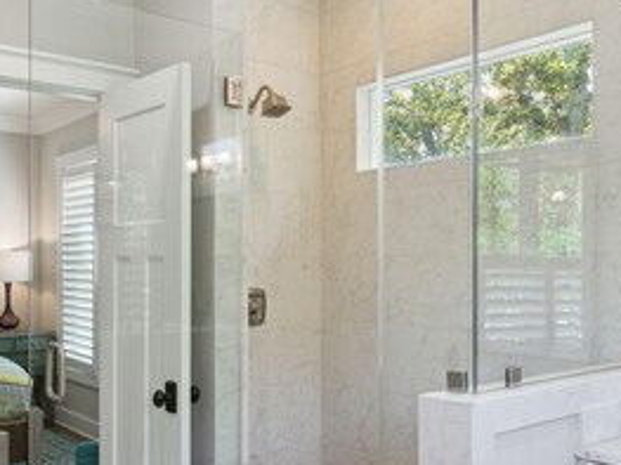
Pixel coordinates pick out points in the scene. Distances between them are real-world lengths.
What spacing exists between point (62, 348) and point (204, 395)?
1.73 ft

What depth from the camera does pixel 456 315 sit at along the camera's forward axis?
212 cm

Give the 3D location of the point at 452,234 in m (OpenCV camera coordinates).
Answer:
(0.44, 0.01, 2.23)

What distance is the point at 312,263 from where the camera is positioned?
3.61 meters

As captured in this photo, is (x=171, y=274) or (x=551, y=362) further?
(x=171, y=274)

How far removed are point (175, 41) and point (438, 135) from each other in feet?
3.45

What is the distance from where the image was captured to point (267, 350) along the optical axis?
3.41m

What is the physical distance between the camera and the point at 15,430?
3.96 metres

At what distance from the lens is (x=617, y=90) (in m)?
2.34

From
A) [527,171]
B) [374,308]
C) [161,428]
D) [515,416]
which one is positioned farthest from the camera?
[374,308]

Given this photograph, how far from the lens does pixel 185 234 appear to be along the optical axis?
8.03 feet

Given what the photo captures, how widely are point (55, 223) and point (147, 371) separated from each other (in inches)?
25.0

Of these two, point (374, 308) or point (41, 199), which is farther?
point (374, 308)

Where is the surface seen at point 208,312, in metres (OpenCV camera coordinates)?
(-0.37, 0.30, 2.55)

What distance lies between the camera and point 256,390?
3.35 metres

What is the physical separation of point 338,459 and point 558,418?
1.81 metres

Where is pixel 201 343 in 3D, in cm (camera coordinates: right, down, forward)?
(-40, 41, 254)

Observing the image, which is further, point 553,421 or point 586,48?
point 586,48

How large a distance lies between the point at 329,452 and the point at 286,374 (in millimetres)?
463

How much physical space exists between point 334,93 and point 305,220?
656mm

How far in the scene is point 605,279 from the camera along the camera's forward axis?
2265 millimetres

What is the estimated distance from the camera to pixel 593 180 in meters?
2.26

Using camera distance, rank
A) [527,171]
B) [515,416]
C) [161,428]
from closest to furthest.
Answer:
[515,416]
[527,171]
[161,428]
